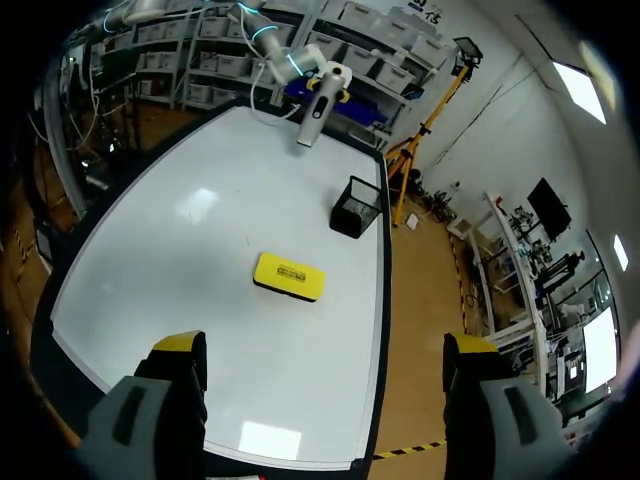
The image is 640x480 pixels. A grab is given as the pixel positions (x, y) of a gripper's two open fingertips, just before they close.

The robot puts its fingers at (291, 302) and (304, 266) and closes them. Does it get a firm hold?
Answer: Yes

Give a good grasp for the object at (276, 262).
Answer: [[284, 305], [298, 260]]

